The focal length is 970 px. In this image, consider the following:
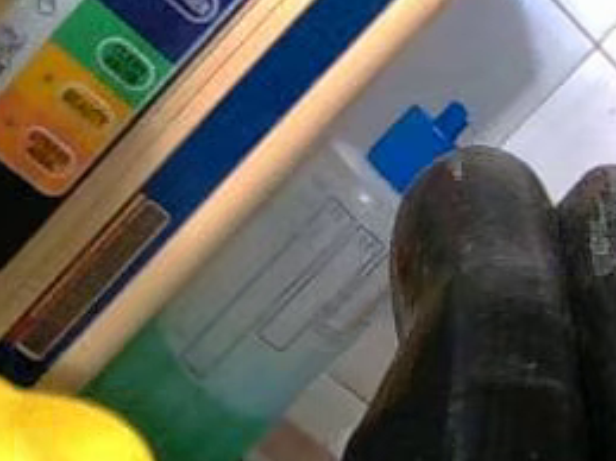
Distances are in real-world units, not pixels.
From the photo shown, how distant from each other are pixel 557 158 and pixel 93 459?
323 mm

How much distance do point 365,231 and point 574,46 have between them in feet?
0.765

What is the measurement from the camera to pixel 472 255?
0.079 m

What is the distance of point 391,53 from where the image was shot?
1.020 ft

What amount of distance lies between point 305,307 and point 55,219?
8.4cm

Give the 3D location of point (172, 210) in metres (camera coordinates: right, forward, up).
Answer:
(-0.043, 0.326, 0.007)

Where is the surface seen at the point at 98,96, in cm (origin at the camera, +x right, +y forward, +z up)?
(-6.3, 31.1, 4.2)

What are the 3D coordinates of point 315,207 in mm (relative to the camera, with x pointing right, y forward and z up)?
(3, 325, 8)

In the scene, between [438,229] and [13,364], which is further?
[13,364]

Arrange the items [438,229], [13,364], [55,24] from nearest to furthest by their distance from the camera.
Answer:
[438,229]
[55,24]
[13,364]

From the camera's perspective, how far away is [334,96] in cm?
31.4

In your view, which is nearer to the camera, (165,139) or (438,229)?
(438,229)

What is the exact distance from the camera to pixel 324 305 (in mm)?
331

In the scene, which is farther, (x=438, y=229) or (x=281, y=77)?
(x=281, y=77)

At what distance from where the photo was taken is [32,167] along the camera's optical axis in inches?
12.58

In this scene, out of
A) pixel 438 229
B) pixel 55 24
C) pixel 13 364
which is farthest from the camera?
pixel 13 364

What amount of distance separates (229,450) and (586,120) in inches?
10.59

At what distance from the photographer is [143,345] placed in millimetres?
346

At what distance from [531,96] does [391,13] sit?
221 mm

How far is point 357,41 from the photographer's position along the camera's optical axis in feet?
1.006

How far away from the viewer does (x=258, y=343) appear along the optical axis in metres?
0.335

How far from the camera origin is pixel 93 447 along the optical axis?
278 millimetres

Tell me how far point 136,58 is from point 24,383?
0.118 meters
